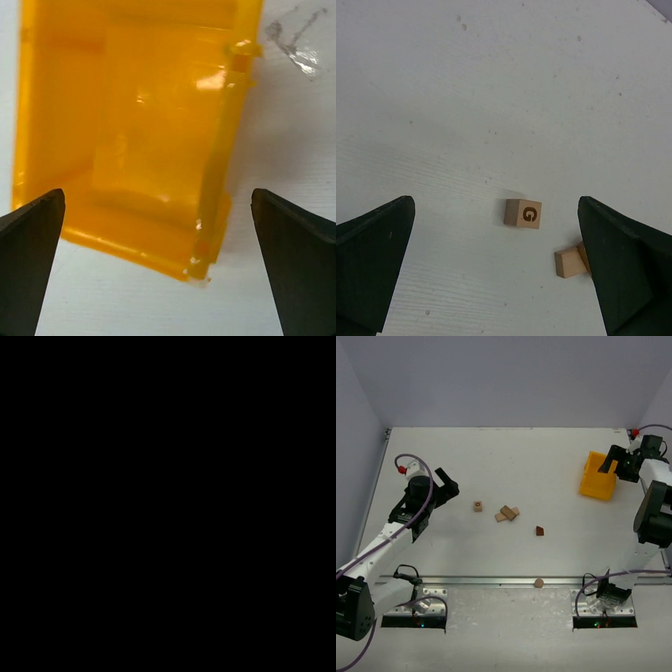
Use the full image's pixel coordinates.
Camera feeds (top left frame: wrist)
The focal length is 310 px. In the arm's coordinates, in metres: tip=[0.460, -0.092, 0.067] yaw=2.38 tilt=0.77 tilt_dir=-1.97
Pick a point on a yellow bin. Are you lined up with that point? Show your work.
Yellow bin: pixel (132, 114)
Spot straight below the gripper: (198, 157)
Gap right in the picture ≈ -0.049 m
Gap up in the picture ≈ 0.031 m
Picture right, in the arm's axes = (cos(yaw), sin(yaw)) = (cos(2.38), sin(2.38)) = (-0.724, 0.690)
Picture up, in the arm's axes = (-sin(yaw), cos(yaw)) = (-0.690, -0.724)
Move = gap right · picture right + gap up · picture up = -0.049 · (-0.724, 0.690) + 0.031 · (-0.690, -0.724) = (0.014, -0.056) m
Goal = tip + move = (0.460, -0.092) + (0.014, -0.056) = (0.474, -0.148) m
Length of the move = √(0.014² + (-0.056)²) = 0.058 m
Lined up (within 0.02 m)? 0.058 ≥ 0.02, so no
